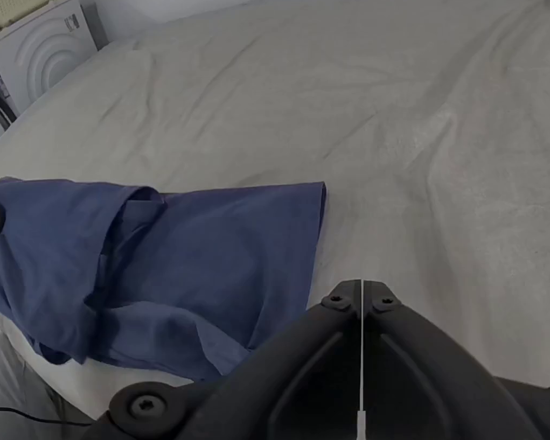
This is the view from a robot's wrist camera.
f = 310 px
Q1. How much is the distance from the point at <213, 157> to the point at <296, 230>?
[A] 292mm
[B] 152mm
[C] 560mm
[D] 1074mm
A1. B

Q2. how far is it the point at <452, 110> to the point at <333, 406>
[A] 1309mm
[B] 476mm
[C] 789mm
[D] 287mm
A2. D

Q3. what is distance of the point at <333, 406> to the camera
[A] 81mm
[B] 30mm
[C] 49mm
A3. A

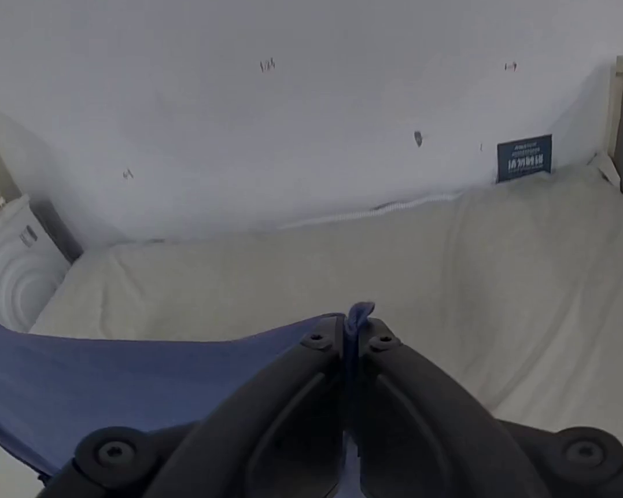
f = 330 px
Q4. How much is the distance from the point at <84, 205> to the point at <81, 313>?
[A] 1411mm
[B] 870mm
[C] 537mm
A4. C

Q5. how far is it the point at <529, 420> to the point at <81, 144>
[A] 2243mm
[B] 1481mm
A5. B

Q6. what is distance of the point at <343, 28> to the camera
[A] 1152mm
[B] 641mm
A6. B

